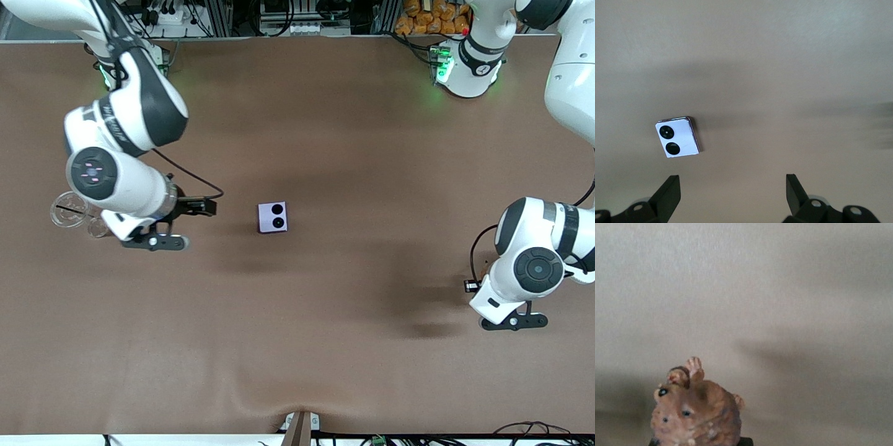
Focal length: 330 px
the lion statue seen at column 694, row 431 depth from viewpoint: 113 millimetres
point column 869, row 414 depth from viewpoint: 228 millimetres
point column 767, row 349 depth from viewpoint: 229 millimetres
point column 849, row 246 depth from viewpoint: 208 millimetres
